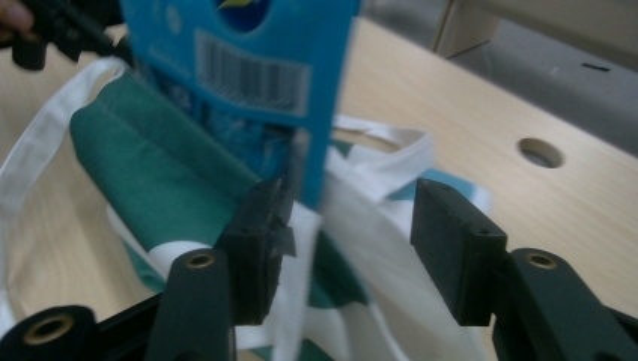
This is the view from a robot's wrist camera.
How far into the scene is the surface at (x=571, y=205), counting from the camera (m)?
0.32
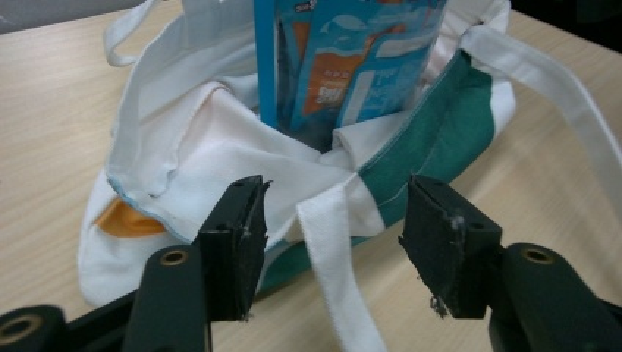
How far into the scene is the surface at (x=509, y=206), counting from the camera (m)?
0.23
